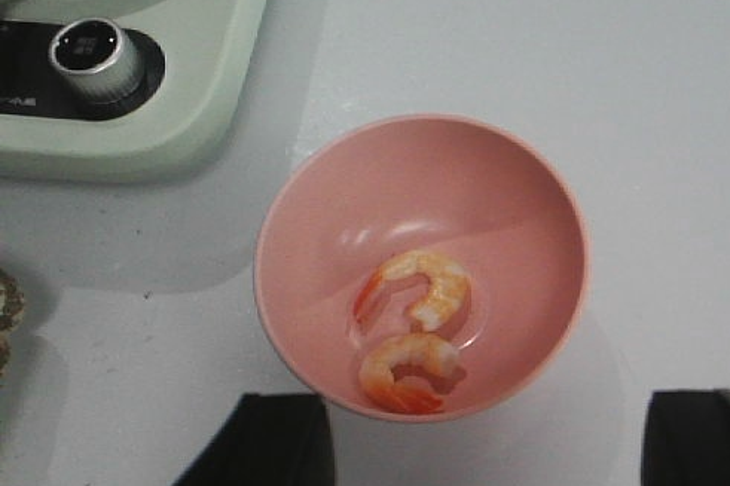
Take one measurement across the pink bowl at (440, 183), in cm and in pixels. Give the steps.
Real span ≈ 13.3 cm
Edges: (256, 268), (586, 268)
Apparent span = 586 - 256 = 330 px
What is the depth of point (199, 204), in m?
0.375
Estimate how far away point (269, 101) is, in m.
0.402
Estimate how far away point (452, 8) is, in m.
0.430
